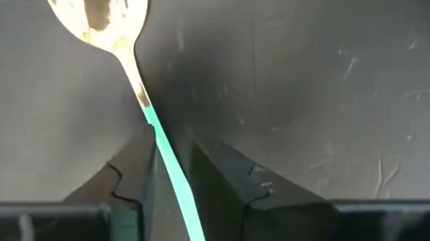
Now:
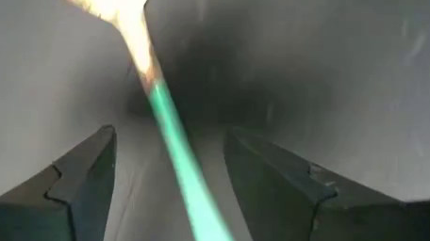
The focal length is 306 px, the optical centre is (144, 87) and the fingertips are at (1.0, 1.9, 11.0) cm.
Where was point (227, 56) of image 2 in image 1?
[205, 75]
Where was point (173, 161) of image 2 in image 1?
[166, 165]
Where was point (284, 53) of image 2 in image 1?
[251, 72]
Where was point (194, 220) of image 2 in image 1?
[185, 221]
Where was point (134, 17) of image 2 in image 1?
[128, 50]
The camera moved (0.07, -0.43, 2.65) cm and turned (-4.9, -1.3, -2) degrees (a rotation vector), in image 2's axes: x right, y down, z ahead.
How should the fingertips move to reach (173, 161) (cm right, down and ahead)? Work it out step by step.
Same point in image 1: (166, 165)
Lens distortion: small
With the camera's turn undone = (166, 165) rotated by (4.9, 1.3, 2) degrees = (170, 139)
Disparity in y = 139 - 161 = -22 px
Pixels from centre = 139 - 87 = 52 px
Depth = (focal length · move down - pixels from centre · move ahead) / disparity = (306 · (-0.43) - 52 · 2.65) / (-22) = (-131.58 - 137.8) / (-22) = -269.38 / (-22) = 12.2 cm
Right of the camera = (x - centre x) · depth / focal length = (173 - 144) · 12.2 / 306 = 1.2 cm
Down from the camera = (y - centre y) · depth / focal length = (161 - 87) · 12.2 / 306 = 3.0 cm
Offset = (right, down, depth) - fingertips = (1.2, 3.0, 12.2) - (1.0, 1.9, 11.0) = (0.2, 1.1, 1.2) cm
Between the fingers? maybe
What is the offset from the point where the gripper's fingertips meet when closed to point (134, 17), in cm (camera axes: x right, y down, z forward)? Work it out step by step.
Same point in image 1: (128, 50)
Lens distortion: small
With the camera's turn undone = (128, 50) rotated by (4.9, 1.3, 2) degrees = (137, 23)
Disparity in y = 23 - 17 = 6 px, too small to triangulate
Estimated depth ≈ 11.6 cm
Right of the camera = (x - centre x) · depth / focal length = (134 - 144) · 11.6 / 306 = -0.4 cm
Down from the camera = (y - centre y) · depth / focal length = (17 - 87) · 11.6 / 306 = -2.7 cm
Offset = (right, down, depth) - fingertips = (-0.4, -2.7, 11.6) - (1.0, 1.9, 11.0) = (-1.4, -4.6, 0.6) cm
Between the fingers? no
